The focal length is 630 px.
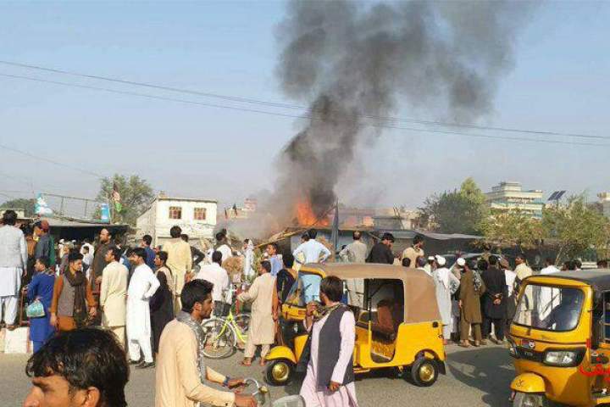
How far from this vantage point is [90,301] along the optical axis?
10.7 meters

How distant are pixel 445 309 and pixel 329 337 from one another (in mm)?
8415

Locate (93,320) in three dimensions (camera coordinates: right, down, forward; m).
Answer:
(-3.60, 1.98, 10.80)

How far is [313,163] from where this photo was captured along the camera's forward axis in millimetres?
36125

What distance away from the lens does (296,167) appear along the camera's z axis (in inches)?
1436

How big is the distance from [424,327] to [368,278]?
1.10m

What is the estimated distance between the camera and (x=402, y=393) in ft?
28.7

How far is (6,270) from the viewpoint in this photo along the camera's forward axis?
10.9 m

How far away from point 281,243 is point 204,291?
73.4 ft

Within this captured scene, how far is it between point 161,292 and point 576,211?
35349 mm

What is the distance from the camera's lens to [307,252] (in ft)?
41.0

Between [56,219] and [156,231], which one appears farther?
[156,231]

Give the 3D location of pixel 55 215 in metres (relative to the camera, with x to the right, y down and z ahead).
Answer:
(-11.91, 0.59, 30.30)

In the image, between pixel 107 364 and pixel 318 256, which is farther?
pixel 318 256

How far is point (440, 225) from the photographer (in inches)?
2931

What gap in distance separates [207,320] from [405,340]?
386 centimetres

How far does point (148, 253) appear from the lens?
12.6 metres

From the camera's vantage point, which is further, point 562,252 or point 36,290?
point 562,252

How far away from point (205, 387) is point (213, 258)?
780cm

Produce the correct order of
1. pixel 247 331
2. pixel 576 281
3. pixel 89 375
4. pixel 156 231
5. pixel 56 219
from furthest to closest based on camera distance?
pixel 156 231 > pixel 56 219 > pixel 247 331 > pixel 576 281 > pixel 89 375

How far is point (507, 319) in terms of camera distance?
1376cm

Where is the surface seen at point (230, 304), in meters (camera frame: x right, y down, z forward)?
(-1.42, 1.94, 12.20)

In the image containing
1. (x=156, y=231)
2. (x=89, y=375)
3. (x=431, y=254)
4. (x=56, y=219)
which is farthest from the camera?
(x=156, y=231)
